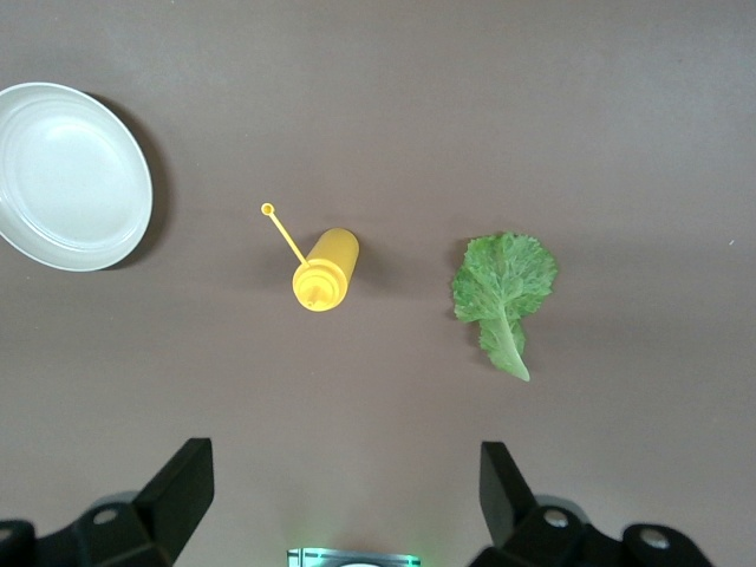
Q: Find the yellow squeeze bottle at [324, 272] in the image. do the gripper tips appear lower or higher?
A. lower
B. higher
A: A
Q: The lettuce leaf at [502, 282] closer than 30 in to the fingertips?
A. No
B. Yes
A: B
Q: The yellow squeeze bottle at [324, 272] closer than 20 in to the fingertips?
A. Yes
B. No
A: A
